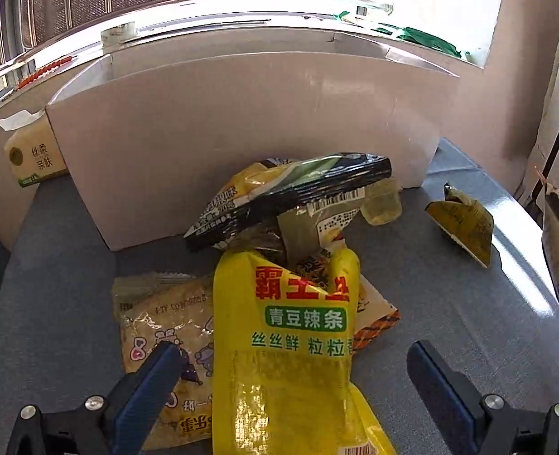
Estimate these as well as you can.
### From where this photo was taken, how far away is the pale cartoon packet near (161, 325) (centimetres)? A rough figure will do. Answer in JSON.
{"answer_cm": 13}

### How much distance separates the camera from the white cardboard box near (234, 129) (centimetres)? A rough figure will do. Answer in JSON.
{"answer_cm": 15}

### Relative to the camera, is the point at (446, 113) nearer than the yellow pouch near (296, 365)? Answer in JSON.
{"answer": false}

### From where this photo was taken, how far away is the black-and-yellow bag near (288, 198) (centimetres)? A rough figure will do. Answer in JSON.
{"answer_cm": 12}

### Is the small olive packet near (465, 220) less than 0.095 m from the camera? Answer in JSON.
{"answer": false}

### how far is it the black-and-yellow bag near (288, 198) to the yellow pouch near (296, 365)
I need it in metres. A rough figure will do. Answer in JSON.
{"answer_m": 0.07}

